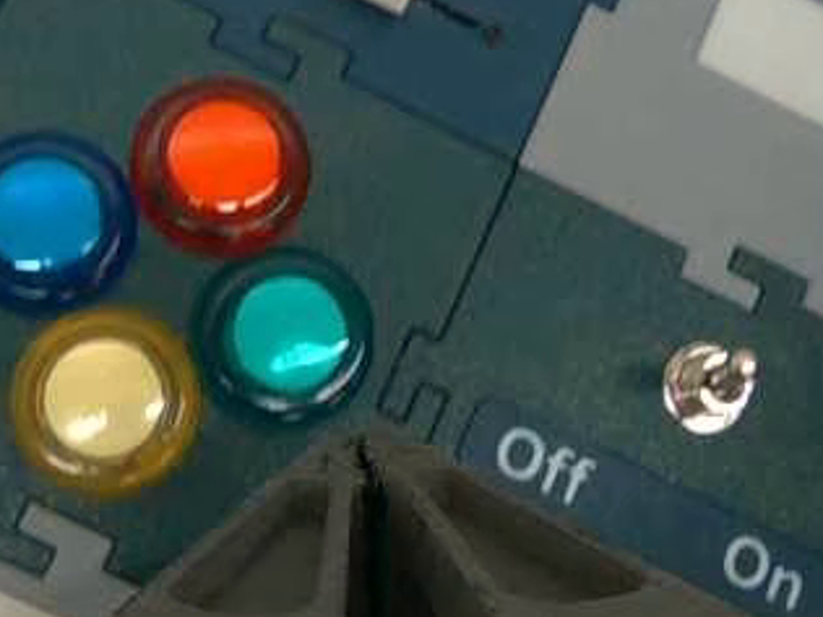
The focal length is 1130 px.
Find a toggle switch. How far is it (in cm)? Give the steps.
Position in the image: (707, 386)
Edges: (661, 380), (751, 397)
Apparent size = √((751 − 661)² + (397 − 380)²) = 92 px
Actual size ≈ 1.6 cm
Depth = focal length × actual size / apparent size = 1130 × 1.6 / 92 = 19.7 cm
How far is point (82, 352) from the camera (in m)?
0.188
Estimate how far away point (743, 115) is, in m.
0.220
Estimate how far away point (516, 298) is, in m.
0.208
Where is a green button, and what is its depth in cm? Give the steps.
Position in the image: (285, 331)
Edges: (206, 373), (368, 301)
Apparent size = √((368 − 206)² + (373 − 301)²) = 177 px
Actual size ≈ 3.1 cm
Depth = focal length × actual size / apparent size = 1130 × 3.1 / 177 = 19.8 cm
